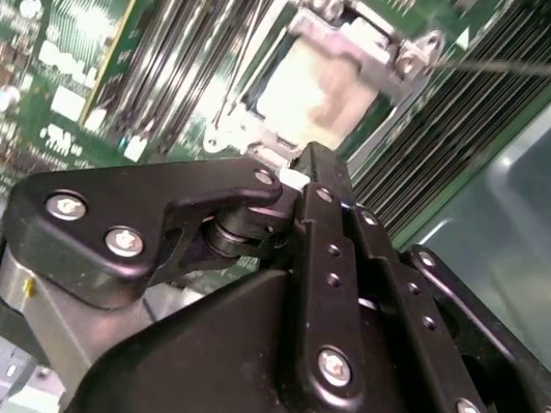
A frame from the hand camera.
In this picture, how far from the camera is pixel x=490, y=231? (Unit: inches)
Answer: 7.2 inches.
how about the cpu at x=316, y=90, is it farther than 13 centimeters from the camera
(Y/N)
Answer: Y.
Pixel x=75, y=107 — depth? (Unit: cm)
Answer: 19.6 centimeters.
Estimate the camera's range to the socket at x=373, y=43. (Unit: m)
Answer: 0.169 meters.
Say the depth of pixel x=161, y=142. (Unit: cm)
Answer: 20.0 centimeters.
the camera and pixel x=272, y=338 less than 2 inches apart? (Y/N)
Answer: N.
